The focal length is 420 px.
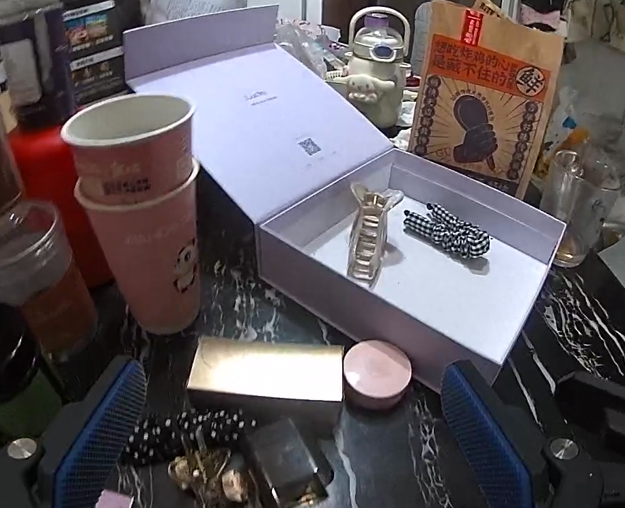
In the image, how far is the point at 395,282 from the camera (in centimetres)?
38.3

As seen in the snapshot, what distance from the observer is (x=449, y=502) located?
228mm

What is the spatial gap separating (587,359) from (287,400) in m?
0.277

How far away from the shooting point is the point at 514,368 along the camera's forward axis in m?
0.312

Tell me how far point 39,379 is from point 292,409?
17.2 cm

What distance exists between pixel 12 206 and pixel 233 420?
215 mm

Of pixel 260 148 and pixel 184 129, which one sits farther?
pixel 260 148

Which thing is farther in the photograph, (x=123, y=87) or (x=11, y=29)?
(x=123, y=87)

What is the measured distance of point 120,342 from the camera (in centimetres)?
31.6

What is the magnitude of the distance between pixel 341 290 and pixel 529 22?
6.443 feet

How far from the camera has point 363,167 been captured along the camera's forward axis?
44.3cm

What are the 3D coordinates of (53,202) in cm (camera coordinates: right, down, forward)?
(-20.4, -4.1, 28.5)

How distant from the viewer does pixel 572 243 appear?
392 mm

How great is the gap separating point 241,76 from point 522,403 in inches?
17.11

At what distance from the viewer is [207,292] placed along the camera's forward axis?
0.367 m

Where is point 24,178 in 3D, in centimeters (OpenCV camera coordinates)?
(-22.1, -5.8, 26.4)

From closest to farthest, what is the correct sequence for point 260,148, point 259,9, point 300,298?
point 300,298
point 260,148
point 259,9

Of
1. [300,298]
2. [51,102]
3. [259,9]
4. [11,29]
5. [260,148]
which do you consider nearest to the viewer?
[11,29]

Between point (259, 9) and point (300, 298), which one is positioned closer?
point (300, 298)

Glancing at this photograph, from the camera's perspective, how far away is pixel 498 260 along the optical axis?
414 mm

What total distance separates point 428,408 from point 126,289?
0.241 m

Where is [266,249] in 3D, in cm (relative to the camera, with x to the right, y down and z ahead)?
(-4.0, -0.3, 35.7)

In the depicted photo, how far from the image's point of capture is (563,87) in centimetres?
180.6
